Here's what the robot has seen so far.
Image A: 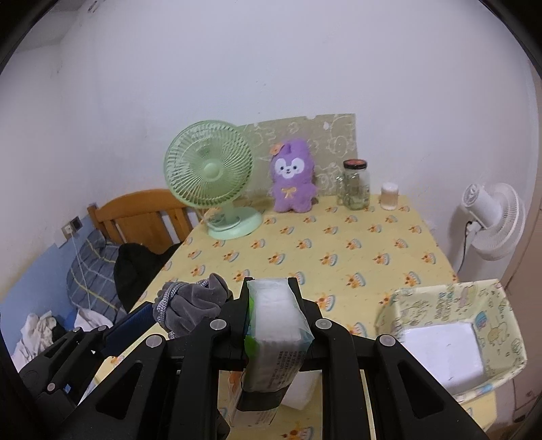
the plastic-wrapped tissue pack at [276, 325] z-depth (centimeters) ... 7.0
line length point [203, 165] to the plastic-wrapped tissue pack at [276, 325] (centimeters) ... 42.8
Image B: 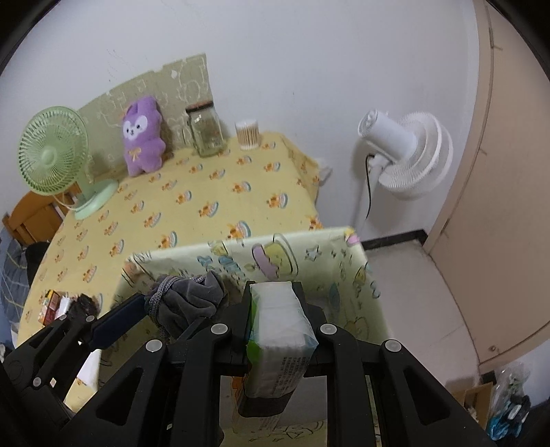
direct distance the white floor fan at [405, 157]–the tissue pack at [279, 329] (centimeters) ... 59.1
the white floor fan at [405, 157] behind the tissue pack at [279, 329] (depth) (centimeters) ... 39.9
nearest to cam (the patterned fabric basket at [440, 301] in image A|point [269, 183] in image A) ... patterned fabric basket at [440, 301] in image A
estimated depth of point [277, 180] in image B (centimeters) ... 38.9
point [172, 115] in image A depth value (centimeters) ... 63.8
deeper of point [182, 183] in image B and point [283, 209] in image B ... point [182, 183] in image B
